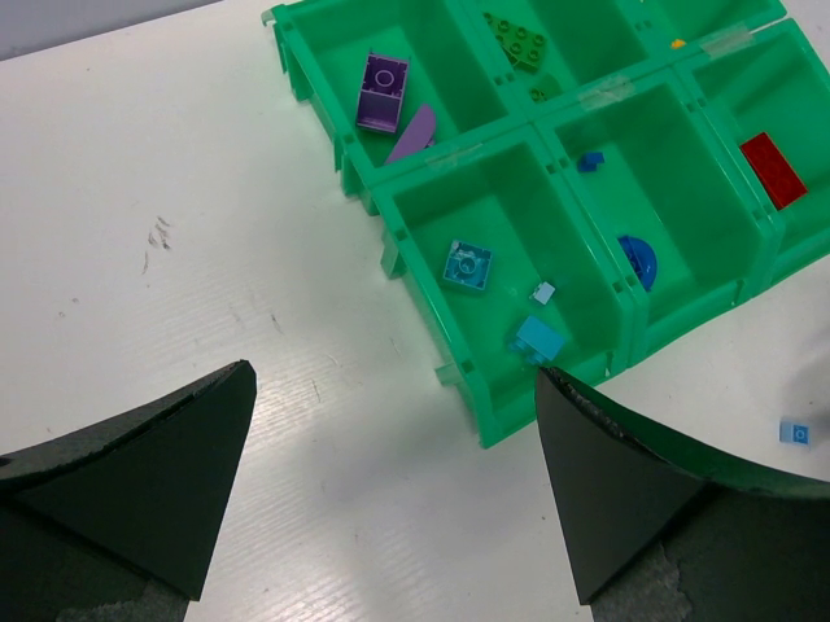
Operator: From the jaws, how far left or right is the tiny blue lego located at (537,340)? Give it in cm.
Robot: Right by 9.1 cm.
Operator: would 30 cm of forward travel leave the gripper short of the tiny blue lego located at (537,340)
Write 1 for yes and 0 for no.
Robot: 0
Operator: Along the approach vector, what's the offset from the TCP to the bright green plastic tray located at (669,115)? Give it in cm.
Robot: 26.9 cm.
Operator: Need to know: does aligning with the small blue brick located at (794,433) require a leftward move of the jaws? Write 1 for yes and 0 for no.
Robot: 0
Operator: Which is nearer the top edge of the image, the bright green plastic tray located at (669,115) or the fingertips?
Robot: The bright green plastic tray located at (669,115).
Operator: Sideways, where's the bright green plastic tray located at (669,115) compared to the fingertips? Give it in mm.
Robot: Right by 191 mm.
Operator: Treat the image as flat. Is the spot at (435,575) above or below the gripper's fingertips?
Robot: Below.
